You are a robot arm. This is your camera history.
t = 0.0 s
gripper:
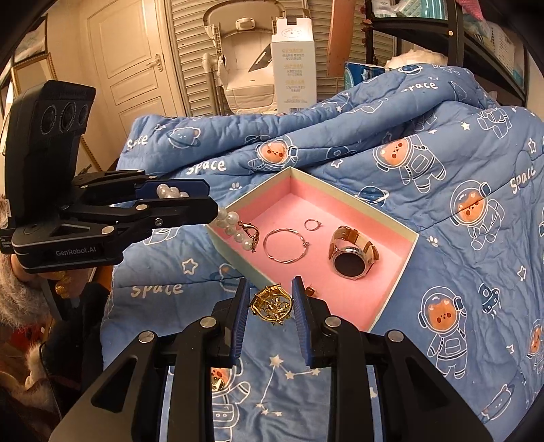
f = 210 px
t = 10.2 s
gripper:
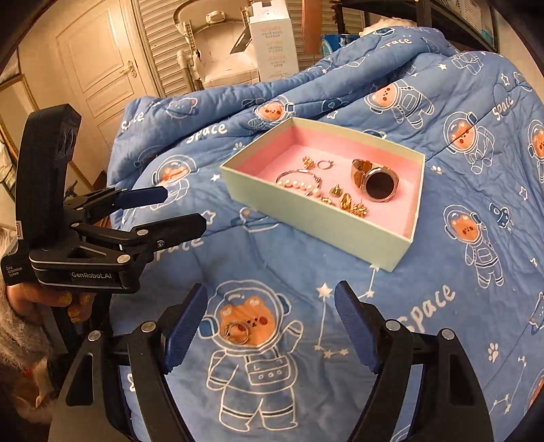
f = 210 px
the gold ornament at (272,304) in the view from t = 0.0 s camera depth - 11.5 cm
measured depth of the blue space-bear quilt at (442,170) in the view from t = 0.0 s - 21.0 cm
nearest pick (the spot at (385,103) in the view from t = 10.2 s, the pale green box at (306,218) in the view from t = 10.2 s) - the pale green box at (306,218) in the view from t = 10.2 s
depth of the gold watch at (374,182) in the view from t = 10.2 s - 20.3 cm
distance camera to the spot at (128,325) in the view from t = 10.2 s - 15.0 cm
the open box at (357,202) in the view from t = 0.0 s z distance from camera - 24.1 cm
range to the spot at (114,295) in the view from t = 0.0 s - 20.7 cm
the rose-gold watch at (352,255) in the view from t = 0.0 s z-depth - 20.3 cm
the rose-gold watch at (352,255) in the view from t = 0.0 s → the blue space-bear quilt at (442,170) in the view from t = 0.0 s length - 18.9 cm
